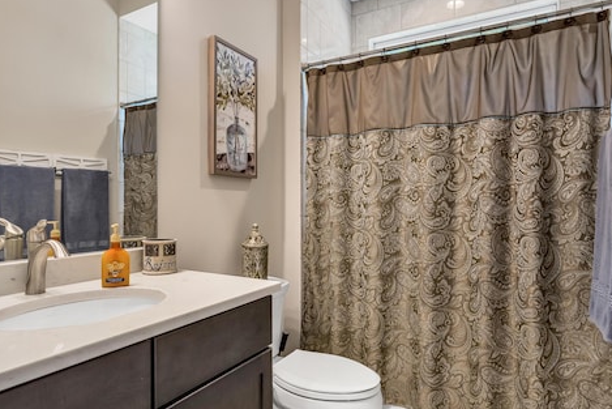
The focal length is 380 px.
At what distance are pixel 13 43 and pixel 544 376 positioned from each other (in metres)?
2.20

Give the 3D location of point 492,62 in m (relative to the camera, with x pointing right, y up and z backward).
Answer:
(0.83, 0.64, -1.72)

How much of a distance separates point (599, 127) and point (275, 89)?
4.96 feet

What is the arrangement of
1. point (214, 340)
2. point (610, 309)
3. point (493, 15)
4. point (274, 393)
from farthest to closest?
point (493, 15) → point (274, 393) → point (610, 309) → point (214, 340)

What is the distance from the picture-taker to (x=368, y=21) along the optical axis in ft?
8.92

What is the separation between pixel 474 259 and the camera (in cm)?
172

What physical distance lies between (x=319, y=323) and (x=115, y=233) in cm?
126

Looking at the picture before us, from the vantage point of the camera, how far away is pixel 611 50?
1.52 meters

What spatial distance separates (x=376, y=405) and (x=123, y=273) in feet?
3.29

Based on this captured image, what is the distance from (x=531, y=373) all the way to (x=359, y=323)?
77 centimetres

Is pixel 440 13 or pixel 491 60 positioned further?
pixel 440 13

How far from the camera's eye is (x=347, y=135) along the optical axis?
2.03 meters

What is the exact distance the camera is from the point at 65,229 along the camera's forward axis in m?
1.14

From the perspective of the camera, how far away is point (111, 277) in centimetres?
110

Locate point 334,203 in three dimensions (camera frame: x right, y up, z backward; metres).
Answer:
(0.15, 0.01, -2.02)

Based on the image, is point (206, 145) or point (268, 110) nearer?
point (206, 145)

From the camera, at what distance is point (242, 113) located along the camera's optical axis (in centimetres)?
184

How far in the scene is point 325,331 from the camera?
205cm

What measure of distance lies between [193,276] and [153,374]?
1.72 ft

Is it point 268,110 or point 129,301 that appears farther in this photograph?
point 268,110

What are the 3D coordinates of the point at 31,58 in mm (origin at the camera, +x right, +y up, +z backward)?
(-775, 412, -1052)

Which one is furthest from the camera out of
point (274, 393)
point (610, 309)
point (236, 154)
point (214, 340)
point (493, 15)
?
point (493, 15)

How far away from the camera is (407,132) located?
6.14 ft
